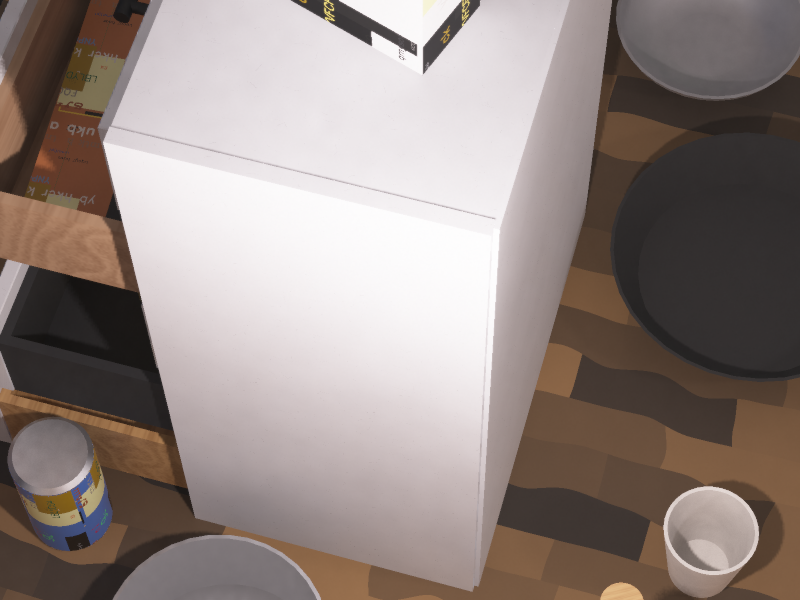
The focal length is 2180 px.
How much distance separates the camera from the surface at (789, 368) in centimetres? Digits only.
182

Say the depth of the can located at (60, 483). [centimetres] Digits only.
165

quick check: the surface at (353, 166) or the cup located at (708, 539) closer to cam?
surface at (353, 166)

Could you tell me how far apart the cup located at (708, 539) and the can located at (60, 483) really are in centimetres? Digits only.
52

